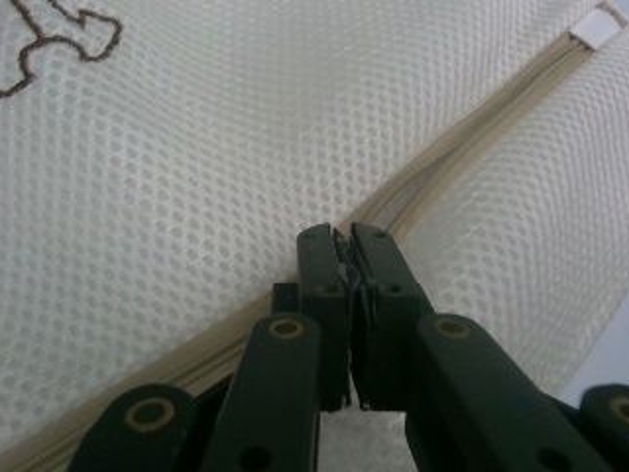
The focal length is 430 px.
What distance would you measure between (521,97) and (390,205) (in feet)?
0.239

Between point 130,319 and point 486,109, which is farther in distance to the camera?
point 486,109

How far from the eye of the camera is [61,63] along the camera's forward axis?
10.5 centimetres

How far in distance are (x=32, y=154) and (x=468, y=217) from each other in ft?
0.338

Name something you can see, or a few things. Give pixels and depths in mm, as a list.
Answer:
- zipper (480, 128): 136 mm

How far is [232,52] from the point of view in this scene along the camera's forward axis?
0.137m

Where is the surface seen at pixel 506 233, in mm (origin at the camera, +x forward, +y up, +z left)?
(107, 1, -47)

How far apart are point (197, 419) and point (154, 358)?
0.112 feet

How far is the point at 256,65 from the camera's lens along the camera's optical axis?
13.3 cm

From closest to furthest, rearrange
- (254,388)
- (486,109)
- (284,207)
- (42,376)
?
(254,388) < (42,376) < (284,207) < (486,109)

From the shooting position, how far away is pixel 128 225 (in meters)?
0.091

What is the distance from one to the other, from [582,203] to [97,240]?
0.132 meters

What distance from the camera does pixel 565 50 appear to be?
168 mm

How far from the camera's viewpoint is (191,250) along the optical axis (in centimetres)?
9.3

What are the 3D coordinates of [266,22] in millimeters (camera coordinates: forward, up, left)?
(144, 72, 16)

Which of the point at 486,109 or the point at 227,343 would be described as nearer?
the point at 227,343

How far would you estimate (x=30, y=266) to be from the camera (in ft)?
0.277

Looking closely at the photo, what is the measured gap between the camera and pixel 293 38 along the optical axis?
0.140 metres
